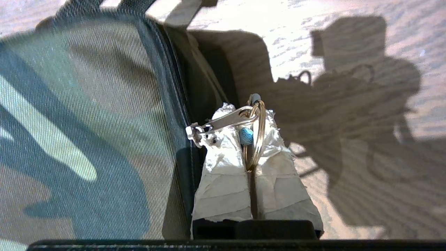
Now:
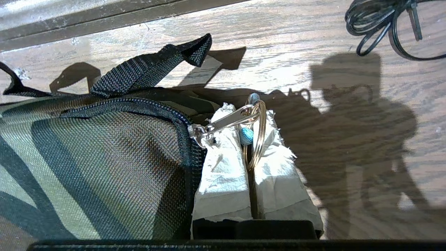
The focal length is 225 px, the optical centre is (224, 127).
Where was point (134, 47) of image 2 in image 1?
out of view
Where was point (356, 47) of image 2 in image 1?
out of view
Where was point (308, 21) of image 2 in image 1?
out of view
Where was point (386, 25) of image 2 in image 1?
out of view
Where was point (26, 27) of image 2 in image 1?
out of view
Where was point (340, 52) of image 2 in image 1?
out of view
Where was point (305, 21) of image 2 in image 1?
out of view
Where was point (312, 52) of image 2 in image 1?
out of view
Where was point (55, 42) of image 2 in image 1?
out of view
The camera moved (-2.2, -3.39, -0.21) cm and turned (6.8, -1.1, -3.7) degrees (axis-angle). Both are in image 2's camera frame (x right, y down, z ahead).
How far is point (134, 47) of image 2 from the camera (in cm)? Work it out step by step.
Match in image 1: out of view, so can't triangulate
Estimated depth ≈ 28.2 cm
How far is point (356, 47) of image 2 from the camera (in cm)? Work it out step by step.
Match in image 1: out of view, so can't triangulate
Estimated depth ≈ 21.8 cm
